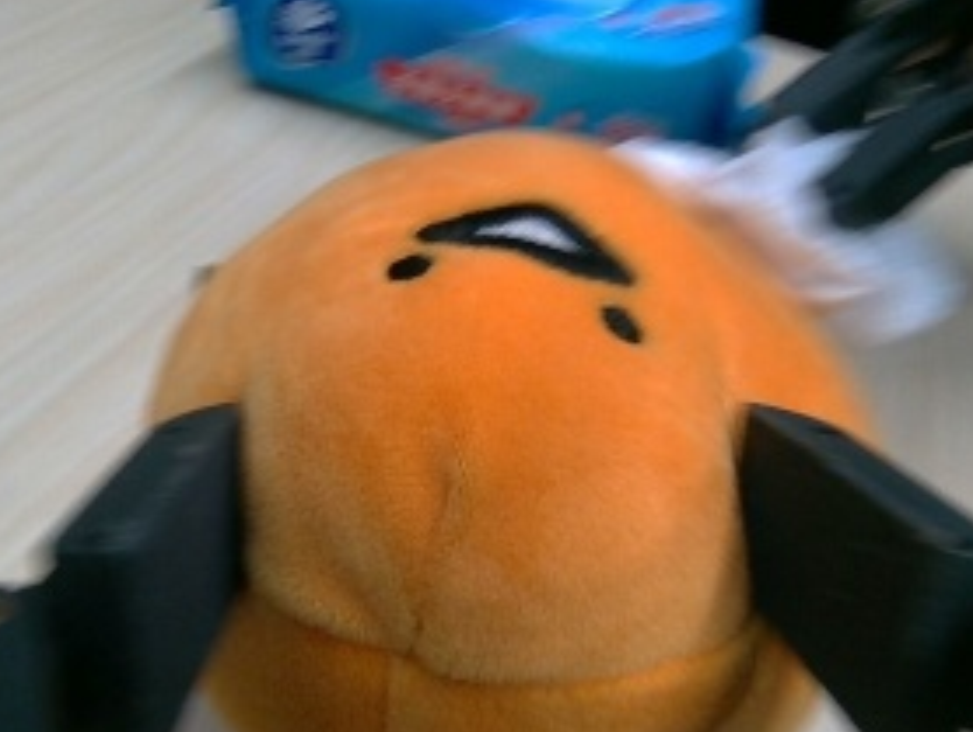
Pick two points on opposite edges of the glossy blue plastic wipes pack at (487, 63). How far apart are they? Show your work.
True size ≈ 19.3 cm
Endpoints: (243, 63), (750, 63)
Size in pixels = 750 - 243 = 507 px
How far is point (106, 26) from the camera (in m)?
0.34
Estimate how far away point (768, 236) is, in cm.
14.0
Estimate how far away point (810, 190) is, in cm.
14.4
